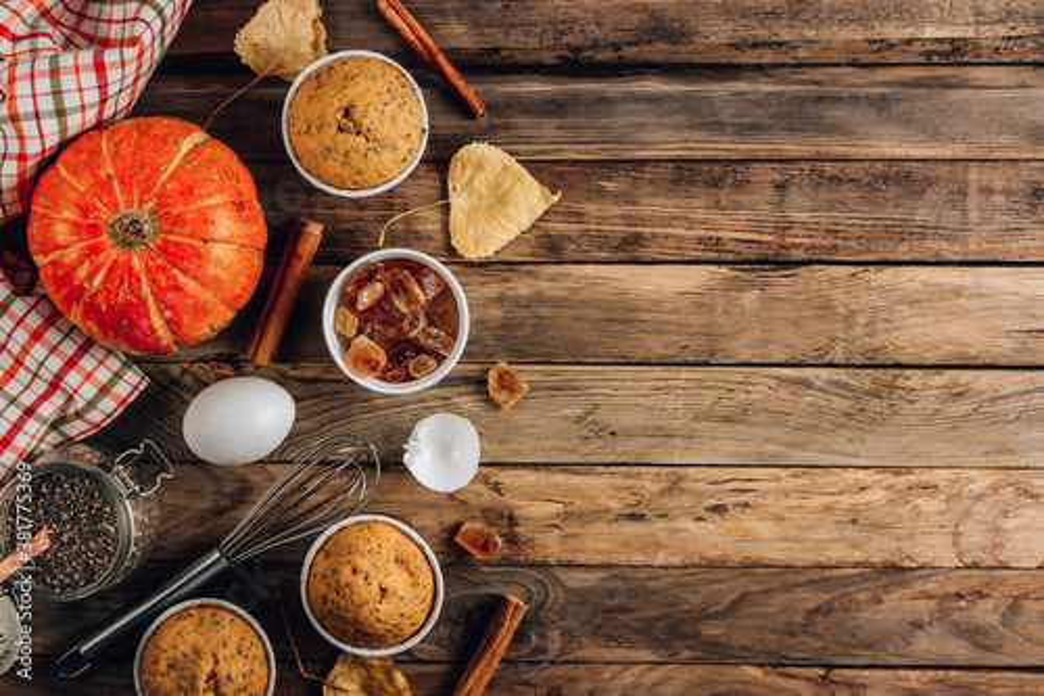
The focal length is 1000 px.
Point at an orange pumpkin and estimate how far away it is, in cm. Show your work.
Position in the image: (147, 235)
Opposite edges: (57, 159), (236, 310)
Size in pixels = √((236 - 57)² + (310 - 159)²) = 234 px
Physical size ≈ 11.3 cm
Depth = focal length × physical size / size in pixels = 1000 × 11.3 / 234 = 48.3 cm
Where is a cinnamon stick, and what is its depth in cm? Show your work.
Position in the image: (285, 291)
Opposite edges: (255, 362), (312, 222)
Size in pixels = √((312 - 255)² + (362 - 222)²) = 151 px
Physical size ≈ 8.0 cm
Depth = focal length × physical size / size in pixels = 1000 × 8.0 / 151 = 53.0 cm
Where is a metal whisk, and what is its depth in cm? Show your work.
Position in the image: (259, 531)
Opposite edges: (59, 674), (376, 452)
Size in pixels = √((376 - 59)² + (674 - 452)²) = 387 px
Physical size ≈ 21.0 cm
Depth = focal length × physical size / size in pixels = 1000 × 21.0 / 387 = 54.3 cm
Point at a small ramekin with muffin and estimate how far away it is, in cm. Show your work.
Position in the image: (356, 124)
Opposite edges: (320, 61), (389, 187)
Size in pixels = √((389 - 320)² + (187 - 61)²) = 144 px
Physical size ≈ 7.2 cm
Depth = focal length × physical size / size in pixels = 1000 × 7.2 / 144 = 50.0 cm
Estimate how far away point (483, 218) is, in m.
0.536
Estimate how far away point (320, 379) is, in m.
0.544
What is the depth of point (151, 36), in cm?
51.2
